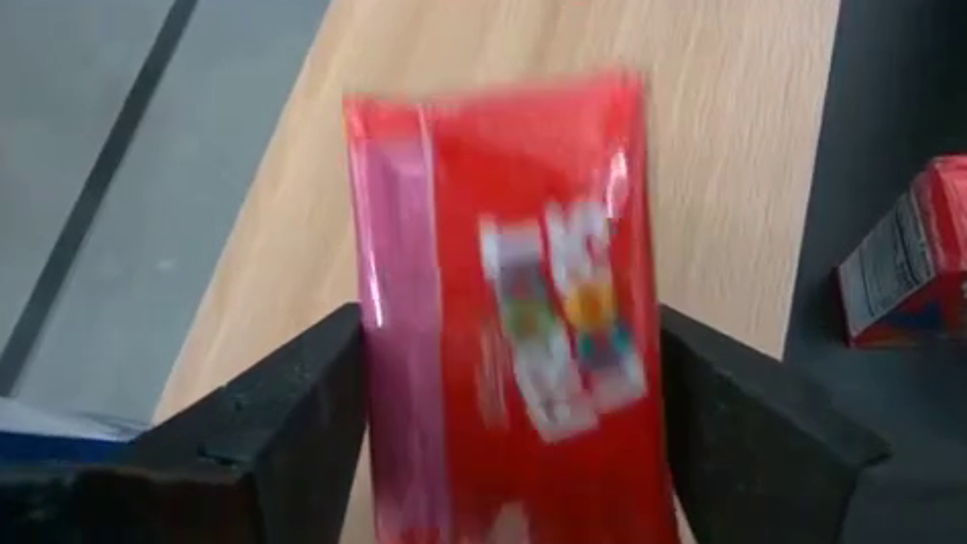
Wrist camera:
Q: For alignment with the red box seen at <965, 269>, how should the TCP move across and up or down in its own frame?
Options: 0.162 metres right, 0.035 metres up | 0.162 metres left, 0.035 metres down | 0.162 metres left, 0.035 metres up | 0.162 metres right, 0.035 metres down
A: 0.162 metres right, 0.035 metres down
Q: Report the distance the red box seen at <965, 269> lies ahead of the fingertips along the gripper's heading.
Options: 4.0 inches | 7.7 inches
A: 4.0 inches
